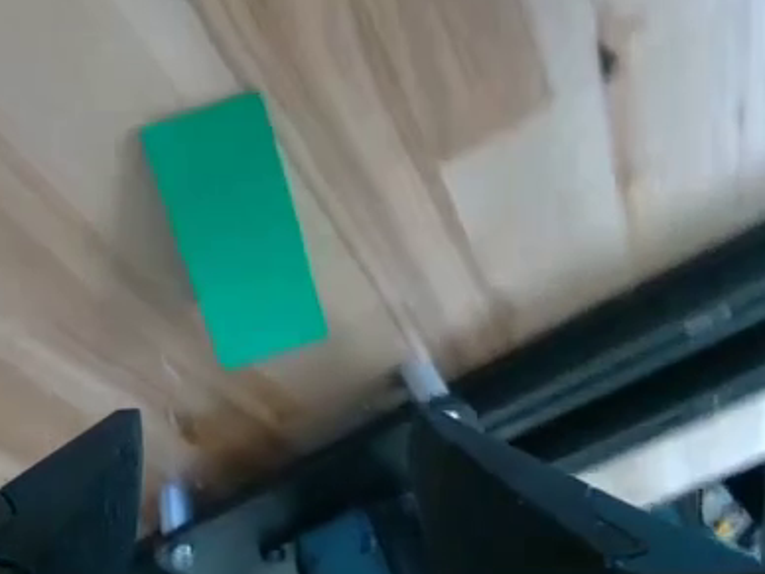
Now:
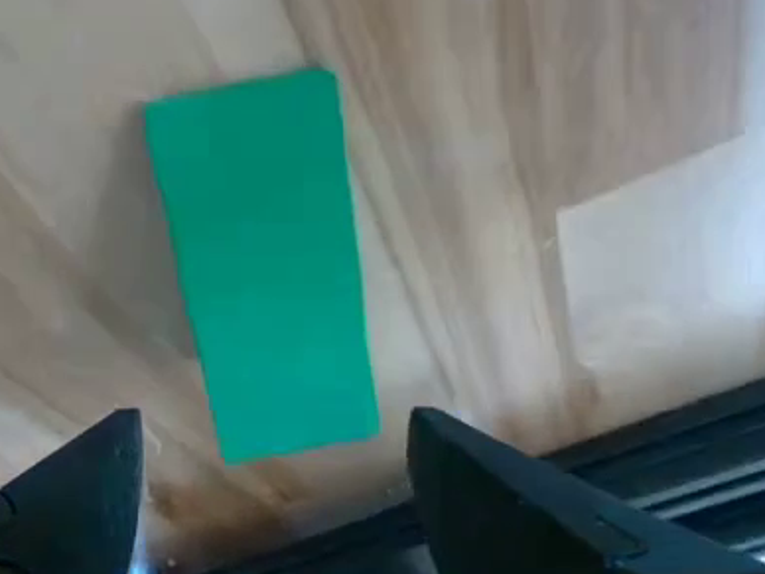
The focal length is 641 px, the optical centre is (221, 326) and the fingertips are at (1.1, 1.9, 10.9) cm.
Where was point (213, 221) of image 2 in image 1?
[194, 201]
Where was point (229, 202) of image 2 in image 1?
[202, 186]
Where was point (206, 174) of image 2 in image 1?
[184, 169]
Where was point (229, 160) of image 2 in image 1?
[198, 157]
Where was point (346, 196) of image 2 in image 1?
[277, 170]
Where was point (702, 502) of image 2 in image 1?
[623, 376]
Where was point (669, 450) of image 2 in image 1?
[582, 343]
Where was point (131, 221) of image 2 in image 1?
[141, 212]
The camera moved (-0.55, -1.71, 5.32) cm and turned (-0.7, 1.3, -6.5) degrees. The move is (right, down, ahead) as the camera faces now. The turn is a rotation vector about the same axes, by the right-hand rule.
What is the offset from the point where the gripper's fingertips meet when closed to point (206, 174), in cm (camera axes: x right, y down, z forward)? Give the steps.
Match in image 1: (184, 169)
Lens distortion: small
Without the rotation = (184, 169) rotated by (0.7, -1.3, 6.5) degrees = (188, 156)
Parallax in x = 188 - 206 = -18 px
Pixels from centre = 188 - 221 = -33 px
Depth = (focal length * move right - pixels from centre * move ahead) / parallax = (641 * (-0.55) - (-33) * 5.32) / (-18) = (-352.55 - (-175.56)) / (-18) = -176.99 / (-18) = 9.8 cm
Right of the camera = (x - centre x) * depth / focal length = (206 - 221) * 9.8 / 641 = -0.2 cm
Down from the camera = (y - centre y) * depth / focal length = (174 - 326) * 9.8 / 641 = -2.3 cm
From the fingertips = (right, down, depth) - fingertips = (-0.2, -2.3, 9.8) - (1.1, 1.9, 10.9) = (-1.3, -4.2, -1.1) cm
Would the fingertips close on that exact spot? no
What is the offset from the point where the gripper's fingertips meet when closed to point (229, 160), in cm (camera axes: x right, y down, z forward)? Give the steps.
Match in image 1: (198, 157)
Lens distortion: small
Without the rotation = (198, 157) rotated by (0.7, -1.3, 6.5) degrees = (203, 146)
Parallax in x = 203 - 229 = -26 px
Pixels from centre = 203 - 221 = -18 px
Depth = (focal length * move right - pixels from centre * move ahead) / parallax = (641 * (-0.55) - (-18) * 5.32) / (-26) = (-352.55 - (-95.76)) / (-26) = -256.79 / (-26) = 9.9 cm
Right of the camera = (x - centre x) * depth / focal length = (229 - 221) * 9.9 / 641 = 0.1 cm
Down from the camera = (y - centre y) * depth / focal length = (160 - 326) * 9.9 / 641 = -2.6 cm
From the fingertips = (right, down, depth) - fingertips = (0.1, -2.6, 9.9) - (1.1, 1.9, 10.9) = (-1.0, -4.5, -1.0) cm
Would the fingertips close on that exact spot? no
